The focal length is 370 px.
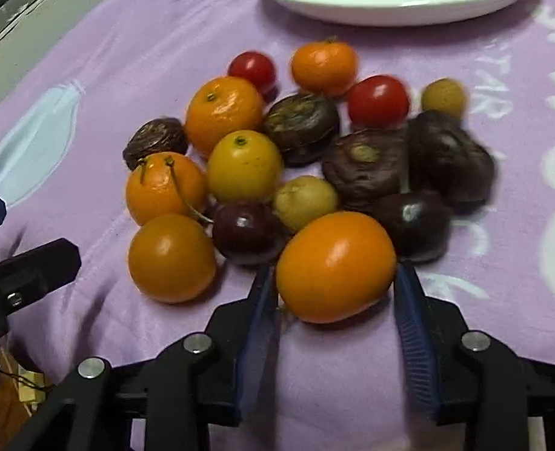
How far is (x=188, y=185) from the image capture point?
0.16 m

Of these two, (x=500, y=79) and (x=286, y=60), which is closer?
(x=500, y=79)

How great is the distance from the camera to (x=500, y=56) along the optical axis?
0.18 m

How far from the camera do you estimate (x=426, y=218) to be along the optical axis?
0.12m

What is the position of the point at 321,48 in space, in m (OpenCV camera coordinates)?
(0.022, -0.095, 0.185)

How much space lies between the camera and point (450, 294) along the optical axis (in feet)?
0.41

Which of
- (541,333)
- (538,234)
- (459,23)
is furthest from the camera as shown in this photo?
(459,23)

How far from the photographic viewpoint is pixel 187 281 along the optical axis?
0.14 metres

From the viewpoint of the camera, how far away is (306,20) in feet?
0.85

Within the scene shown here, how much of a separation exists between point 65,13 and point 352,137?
1.46 m

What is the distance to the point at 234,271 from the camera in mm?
157

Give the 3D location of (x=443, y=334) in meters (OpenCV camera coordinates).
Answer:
(0.038, 0.027, 0.080)

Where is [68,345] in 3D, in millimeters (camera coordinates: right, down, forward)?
(-106, 62, 158)

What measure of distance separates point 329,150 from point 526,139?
0.328ft

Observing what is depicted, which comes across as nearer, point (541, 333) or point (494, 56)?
point (541, 333)

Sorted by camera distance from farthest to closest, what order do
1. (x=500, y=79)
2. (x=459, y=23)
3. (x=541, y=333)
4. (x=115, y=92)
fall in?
(x=115, y=92)
(x=459, y=23)
(x=500, y=79)
(x=541, y=333)

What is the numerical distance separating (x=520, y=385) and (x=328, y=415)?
7.2cm

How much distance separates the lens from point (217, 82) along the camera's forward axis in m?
0.19

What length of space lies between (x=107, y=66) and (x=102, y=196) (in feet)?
0.58

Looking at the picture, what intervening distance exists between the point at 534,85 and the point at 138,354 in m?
0.24

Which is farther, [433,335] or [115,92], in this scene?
[115,92]

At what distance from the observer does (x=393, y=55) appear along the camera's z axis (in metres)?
0.21

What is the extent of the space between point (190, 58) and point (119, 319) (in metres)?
0.21
